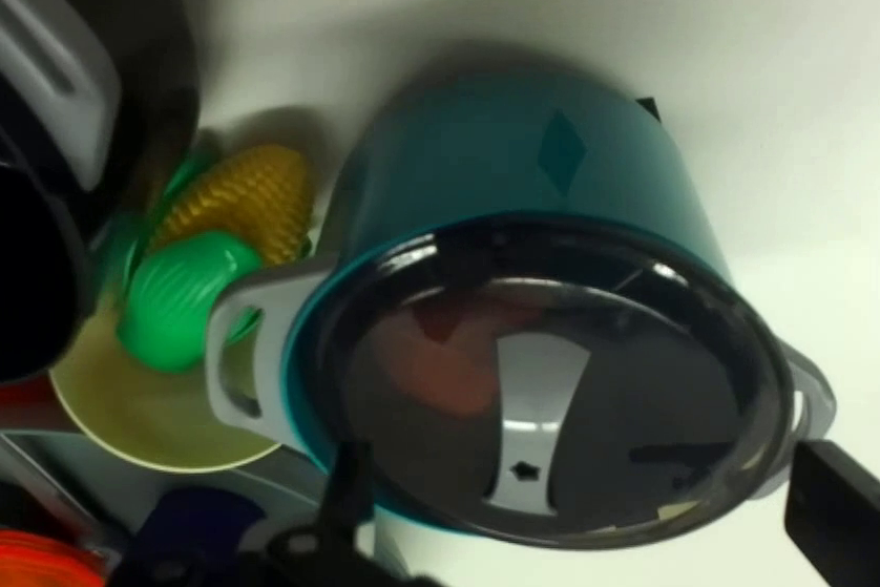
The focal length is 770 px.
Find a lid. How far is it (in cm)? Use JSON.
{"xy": [552, 373], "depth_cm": 16.1}
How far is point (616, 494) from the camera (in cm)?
18.9
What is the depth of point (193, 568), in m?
0.110
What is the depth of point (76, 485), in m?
0.330
